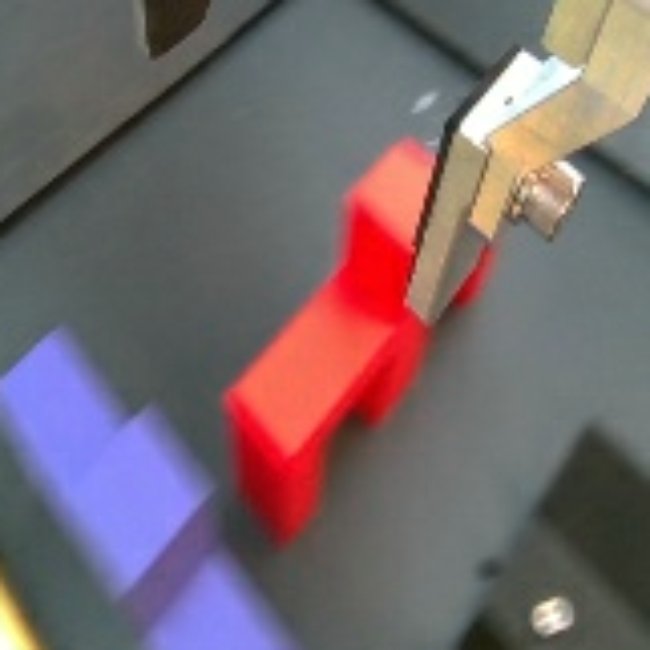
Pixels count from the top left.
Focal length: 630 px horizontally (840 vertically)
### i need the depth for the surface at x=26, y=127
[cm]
33 cm

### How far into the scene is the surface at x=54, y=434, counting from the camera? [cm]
22 cm

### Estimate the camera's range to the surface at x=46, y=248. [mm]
336 mm

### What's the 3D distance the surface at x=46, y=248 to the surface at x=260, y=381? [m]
0.17 m

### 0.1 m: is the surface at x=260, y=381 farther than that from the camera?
yes

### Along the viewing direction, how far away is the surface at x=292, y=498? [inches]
10 in

